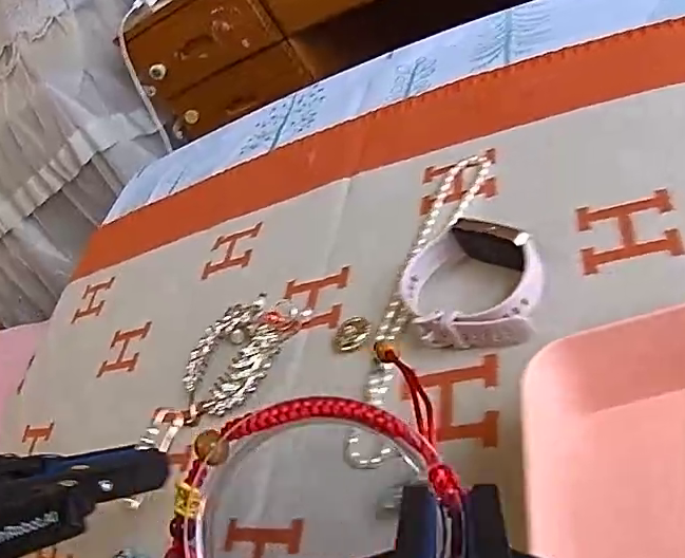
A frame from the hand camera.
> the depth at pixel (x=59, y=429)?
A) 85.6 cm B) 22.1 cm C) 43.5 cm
C
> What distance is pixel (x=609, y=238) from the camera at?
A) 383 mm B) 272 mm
B
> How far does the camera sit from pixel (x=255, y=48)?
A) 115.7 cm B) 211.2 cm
A
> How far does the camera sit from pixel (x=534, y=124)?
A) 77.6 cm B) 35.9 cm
B
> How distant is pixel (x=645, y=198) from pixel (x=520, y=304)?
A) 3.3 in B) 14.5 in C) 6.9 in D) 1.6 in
A
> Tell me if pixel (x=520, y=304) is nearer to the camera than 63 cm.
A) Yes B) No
A
